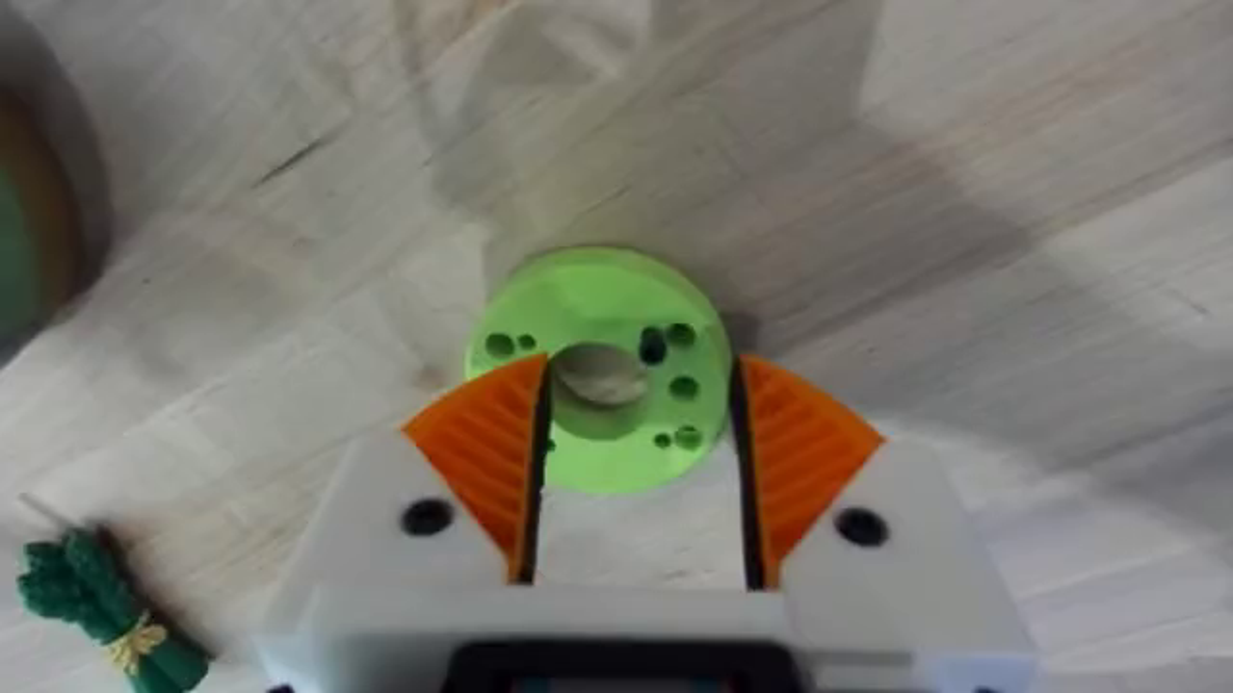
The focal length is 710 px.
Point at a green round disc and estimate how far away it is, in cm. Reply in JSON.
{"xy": [602, 301], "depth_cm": 21.0}
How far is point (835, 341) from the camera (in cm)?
23.1
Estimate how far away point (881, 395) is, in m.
0.24
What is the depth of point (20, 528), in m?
0.32
